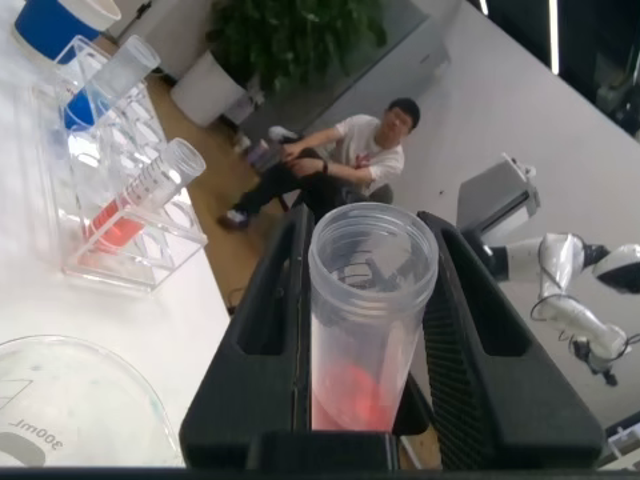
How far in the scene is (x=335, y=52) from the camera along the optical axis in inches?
114.32

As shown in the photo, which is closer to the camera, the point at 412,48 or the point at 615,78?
the point at 412,48

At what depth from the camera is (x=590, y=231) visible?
2728 millimetres

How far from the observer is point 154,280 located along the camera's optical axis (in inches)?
15.13

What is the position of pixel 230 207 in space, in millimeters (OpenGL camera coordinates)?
(-520, 189, -2533)

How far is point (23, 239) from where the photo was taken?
1.003 ft

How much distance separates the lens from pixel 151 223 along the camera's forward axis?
1.044 ft

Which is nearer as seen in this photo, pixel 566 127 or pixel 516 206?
pixel 516 206

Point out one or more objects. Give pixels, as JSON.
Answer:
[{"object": "red tube", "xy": [366, 327]}]

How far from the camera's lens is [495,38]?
3444 millimetres

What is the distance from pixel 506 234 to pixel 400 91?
188.5cm

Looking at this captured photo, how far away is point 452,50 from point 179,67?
2.20 meters

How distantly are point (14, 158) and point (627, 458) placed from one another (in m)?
1.78

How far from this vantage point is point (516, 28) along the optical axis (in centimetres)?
410.5

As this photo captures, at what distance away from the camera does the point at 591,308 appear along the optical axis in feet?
8.57

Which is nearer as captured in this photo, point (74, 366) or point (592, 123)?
point (74, 366)

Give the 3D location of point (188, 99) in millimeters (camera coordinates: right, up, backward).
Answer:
(-872, 936, -2907)

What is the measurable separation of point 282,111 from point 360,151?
3.552 feet
